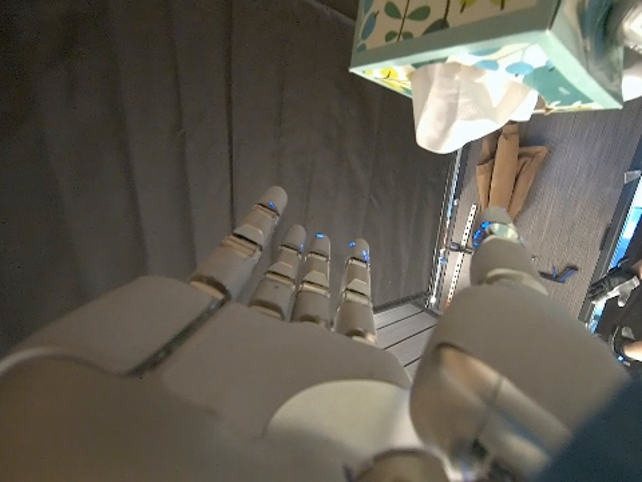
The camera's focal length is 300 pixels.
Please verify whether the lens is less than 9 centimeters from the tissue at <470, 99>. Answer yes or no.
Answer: no
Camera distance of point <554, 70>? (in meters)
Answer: 0.130 meters
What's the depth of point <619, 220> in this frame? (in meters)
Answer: 1.529 meters
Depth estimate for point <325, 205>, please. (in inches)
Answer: 32.1 inches
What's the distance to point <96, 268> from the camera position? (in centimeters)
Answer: 59.3 centimeters
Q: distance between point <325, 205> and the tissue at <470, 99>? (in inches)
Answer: 26.2 inches
